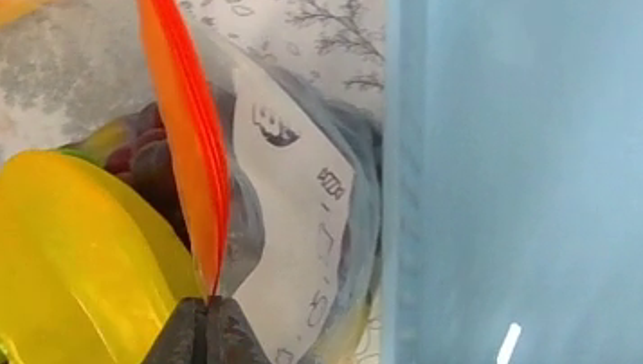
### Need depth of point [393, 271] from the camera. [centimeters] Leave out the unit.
29.6

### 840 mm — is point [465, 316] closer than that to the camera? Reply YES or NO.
YES

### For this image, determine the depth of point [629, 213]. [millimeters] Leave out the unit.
364

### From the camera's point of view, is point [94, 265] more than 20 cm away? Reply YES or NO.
NO

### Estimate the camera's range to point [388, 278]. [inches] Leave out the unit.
11.6

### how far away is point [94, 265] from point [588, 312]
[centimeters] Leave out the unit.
25.9

